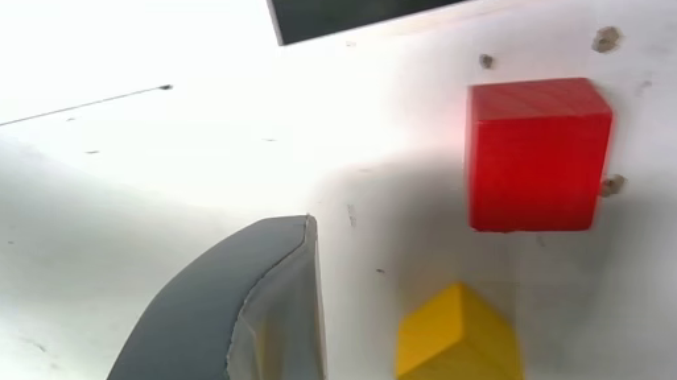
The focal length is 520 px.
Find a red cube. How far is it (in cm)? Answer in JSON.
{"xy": [539, 152], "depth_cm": 15.9}
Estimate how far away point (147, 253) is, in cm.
26.8
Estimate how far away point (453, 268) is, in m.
0.237
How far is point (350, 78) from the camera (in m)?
0.197
